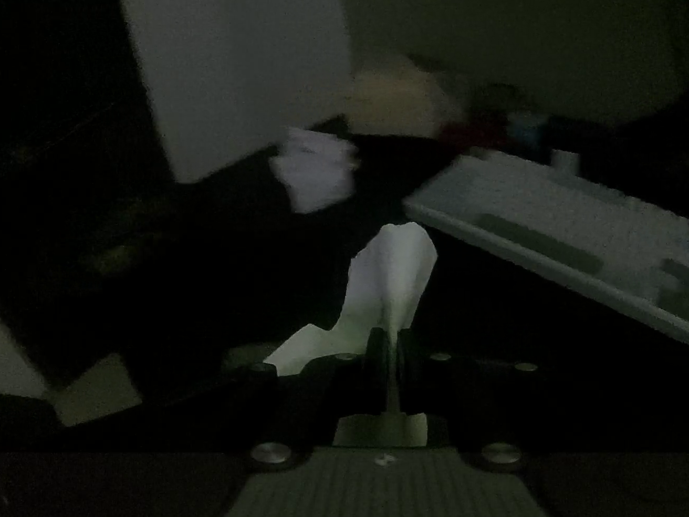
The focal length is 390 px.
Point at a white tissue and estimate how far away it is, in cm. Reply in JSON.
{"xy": [314, 163], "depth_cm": 44.6}
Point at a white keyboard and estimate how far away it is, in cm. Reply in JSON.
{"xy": [620, 250], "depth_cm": 28.7}
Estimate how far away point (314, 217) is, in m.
0.416
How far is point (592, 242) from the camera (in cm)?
30.1
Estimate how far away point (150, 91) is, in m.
0.957
